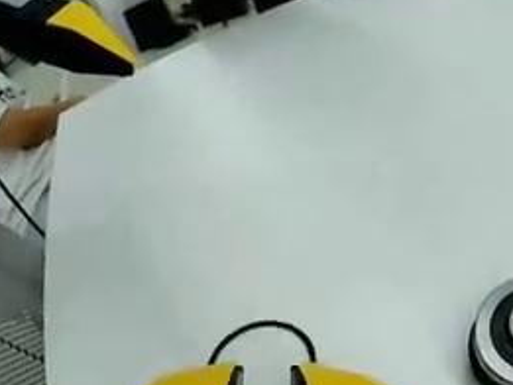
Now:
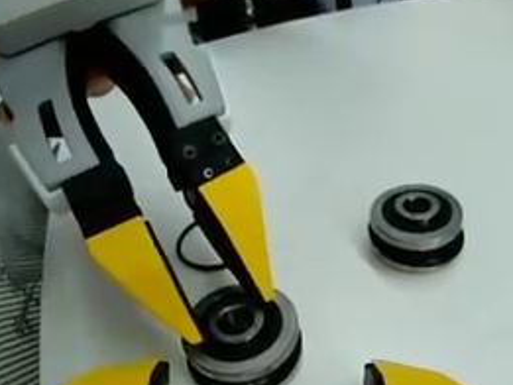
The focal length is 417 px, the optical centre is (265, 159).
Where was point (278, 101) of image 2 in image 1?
[300, 118]
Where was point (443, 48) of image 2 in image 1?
[480, 18]
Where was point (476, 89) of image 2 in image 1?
out of view
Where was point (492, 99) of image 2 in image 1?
out of view
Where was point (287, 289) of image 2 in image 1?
out of view
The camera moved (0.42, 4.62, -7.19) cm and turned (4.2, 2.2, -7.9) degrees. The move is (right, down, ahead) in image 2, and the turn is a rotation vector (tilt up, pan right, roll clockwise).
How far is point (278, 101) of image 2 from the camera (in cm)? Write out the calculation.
Match in image 1: (300, 118)
Lens distortion: small
With the camera's turn undone = (300, 118) rotated by (-4.2, -2.2, 7.9) degrees = (287, 153)
Disparity in y = 153 − 101 = 52 px
Pixels from centre = 153 − 159 = -6 px
Depth = (focal length × move down − pixels from centre × move ahead) / disparity = (417 × 4.62 − (-6) × (-7.19)) / 52 = (1926.54 − 43.14) / 52 = 1883.4 / 52 = 36.2 cm
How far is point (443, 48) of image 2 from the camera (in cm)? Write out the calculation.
Match in image 1: (480, 18)
Lens distortion: too large to triangulate
Depth ≈ 43.5 cm
